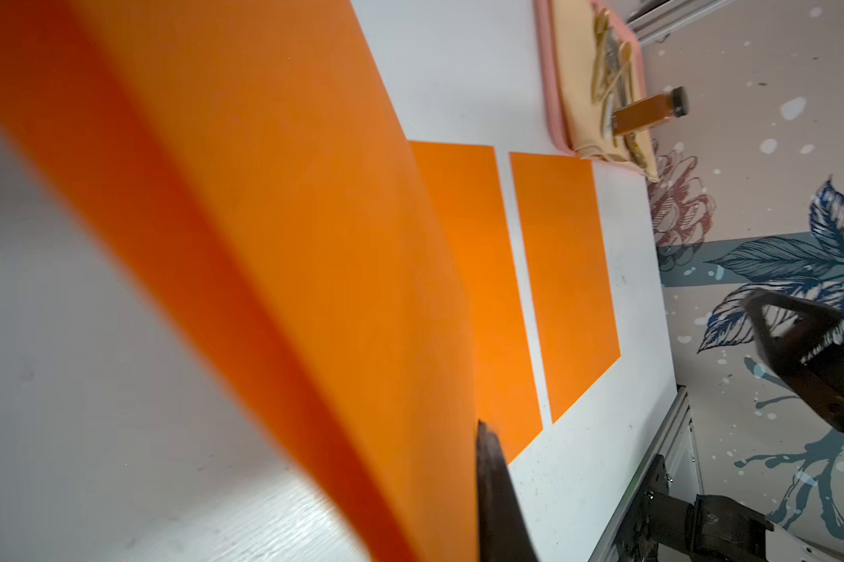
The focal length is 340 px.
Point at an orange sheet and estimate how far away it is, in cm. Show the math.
Position in the image: (555, 181)
Edge pixels: (550, 156), (587, 389)
Size in pixels = sqrt((587 - 550)^2 + (389 - 156)^2) = 236 px
Real size ≈ 29.3 cm
Depth = focal length * real size / size in pixels = 340 * 29.3 / 236 = 42.2 cm
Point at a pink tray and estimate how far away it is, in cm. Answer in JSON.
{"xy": [555, 112], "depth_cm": 44.9}
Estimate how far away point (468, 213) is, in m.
0.326
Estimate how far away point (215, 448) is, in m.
0.178
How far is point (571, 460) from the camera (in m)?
0.416
